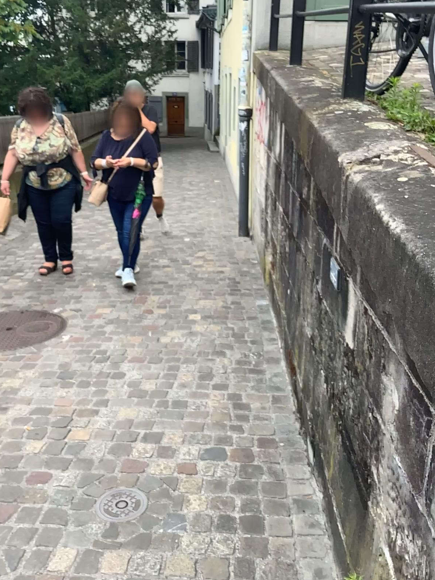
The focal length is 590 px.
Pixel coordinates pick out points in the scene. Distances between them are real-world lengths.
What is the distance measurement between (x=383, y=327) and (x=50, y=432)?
1.83 metres

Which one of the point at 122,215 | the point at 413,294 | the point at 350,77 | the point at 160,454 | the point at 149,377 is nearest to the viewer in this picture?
the point at 413,294

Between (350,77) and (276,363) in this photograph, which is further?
(276,363)

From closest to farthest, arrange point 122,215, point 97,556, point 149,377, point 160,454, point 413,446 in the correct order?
point 413,446
point 97,556
point 160,454
point 149,377
point 122,215

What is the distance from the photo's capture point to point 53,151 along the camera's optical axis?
4.61 meters

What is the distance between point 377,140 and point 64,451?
1.80m

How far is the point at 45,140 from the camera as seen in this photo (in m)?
4.63

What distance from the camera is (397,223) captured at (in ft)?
3.36

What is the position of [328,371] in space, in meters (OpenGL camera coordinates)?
(0.34, -0.25, -1.84)

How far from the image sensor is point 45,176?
4.70 meters

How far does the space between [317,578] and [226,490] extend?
51cm

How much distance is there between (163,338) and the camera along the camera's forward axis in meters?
3.66

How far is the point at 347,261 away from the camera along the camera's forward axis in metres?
1.27

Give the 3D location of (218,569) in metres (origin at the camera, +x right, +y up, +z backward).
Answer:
(0.00, -0.85, -1.84)

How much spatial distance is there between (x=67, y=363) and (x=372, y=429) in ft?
7.50

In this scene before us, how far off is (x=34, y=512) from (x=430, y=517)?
1.54m

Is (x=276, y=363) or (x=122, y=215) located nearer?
(x=276, y=363)

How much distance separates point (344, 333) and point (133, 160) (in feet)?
10.7

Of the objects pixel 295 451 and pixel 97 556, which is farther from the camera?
pixel 295 451

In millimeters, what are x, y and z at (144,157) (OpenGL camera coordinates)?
(-578, 1041, -4559)

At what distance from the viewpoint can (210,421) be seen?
2.71 m

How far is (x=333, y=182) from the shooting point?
54.9 inches

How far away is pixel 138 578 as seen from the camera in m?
1.82
